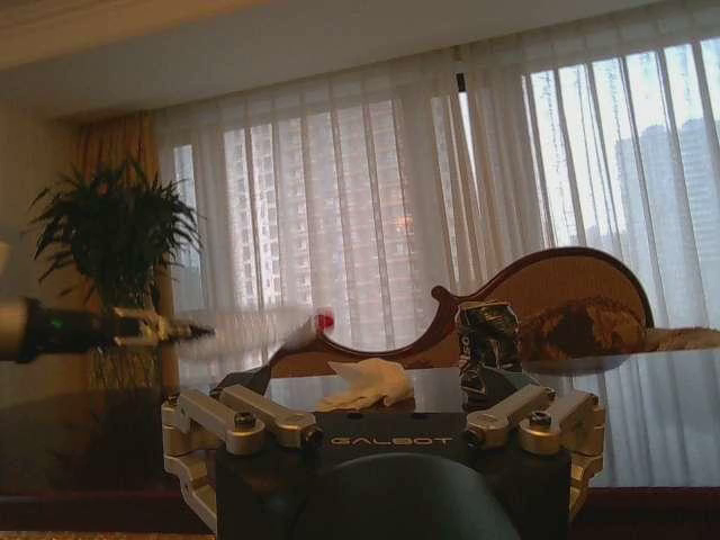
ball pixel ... not in frame
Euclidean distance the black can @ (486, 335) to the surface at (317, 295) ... 2.21 meters
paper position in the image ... (367, 381)
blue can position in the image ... blue can not found
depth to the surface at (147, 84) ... 2.40 meters
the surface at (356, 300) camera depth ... 2.58 meters
